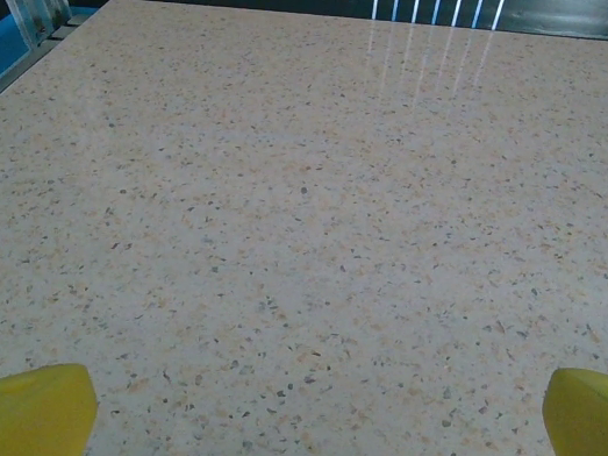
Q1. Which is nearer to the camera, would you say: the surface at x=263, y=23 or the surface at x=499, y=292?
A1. surface at x=499, y=292

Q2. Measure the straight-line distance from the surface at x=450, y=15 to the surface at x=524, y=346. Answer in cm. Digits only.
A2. 33.1

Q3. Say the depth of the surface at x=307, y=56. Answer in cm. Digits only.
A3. 36.3

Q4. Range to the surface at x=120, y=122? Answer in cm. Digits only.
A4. 29.4

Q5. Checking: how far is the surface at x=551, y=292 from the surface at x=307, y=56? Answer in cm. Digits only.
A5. 25.5

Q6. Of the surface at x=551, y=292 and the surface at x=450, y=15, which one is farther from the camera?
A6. surface at x=450, y=15

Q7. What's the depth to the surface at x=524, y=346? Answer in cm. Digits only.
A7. 19.0

